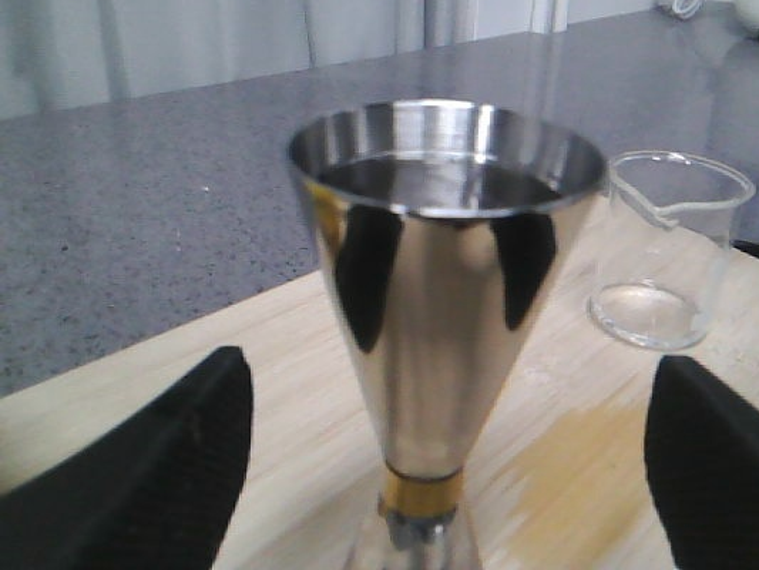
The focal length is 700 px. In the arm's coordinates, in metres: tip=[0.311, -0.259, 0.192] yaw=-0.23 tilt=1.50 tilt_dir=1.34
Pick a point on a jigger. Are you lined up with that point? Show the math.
Jigger: at (447, 305)
Spot straight below the gripper: (451, 432)
Error right in the image ≈ -0.003 m
Error up in the image ≈ -0.010 m, after correcting for the viewing angle (in raw pixels, the point is above the landing spot)
Image right, in the arm's axes = (cos(yaw), sin(yaw)) = (cos(-0.23), sin(-0.23)) = (0.974, -0.228)
Image up, in the arm's axes = (-sin(yaw), cos(yaw)) = (0.228, 0.974)
Move = error right × image right + error up × image up = -0.003 × (0.974, -0.228) + (-0.010) × (0.228, 0.974) = (-0.005, -0.009) m
Goal = tip + move = (0.311, -0.259) + (-0.005, -0.009) = (0.306, -0.268) m
Distance to move = √((-0.005)² + (-0.009)²) = 0.010 m
Lined up (within 0.02 m)? 0.010 < 0.02, so yes
